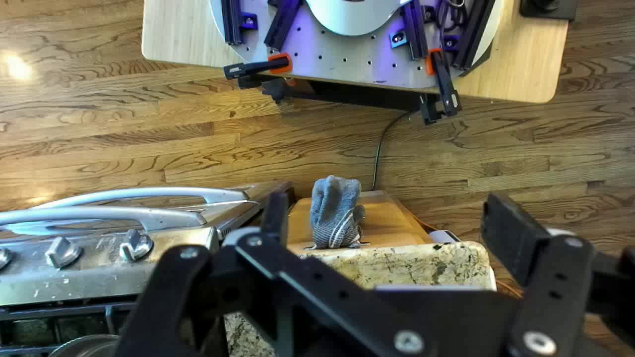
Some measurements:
**Which is farther away in this picture, the spot at (539, 230) or the spot at (147, 87)? Reply in plain English.**
That would be the spot at (147, 87).

**How far away from the viewer does the spot at (585, 227) sit? Reply in plain English.**
It's about 1.22 metres away.

**Give me the direct distance from the spot at (391, 187) to the spot at (89, 110). Reply in plain English.**
Somewhere around 1.11 metres.

**distance from camera to the spot at (391, 187)? Reply in plain English.**
1.25 metres from the camera.

**If I'm looking through this camera, how far away is the spot at (2, 106)? Reply in plain English.**
Approximately 1.33 metres.

**What is the depth value of the spot at (586, 118)? Reply in plain English.**
That's 1.18 metres.

**Range to the spot at (89, 110)? Reply in plain English.**
I'd estimate 1.30 metres.

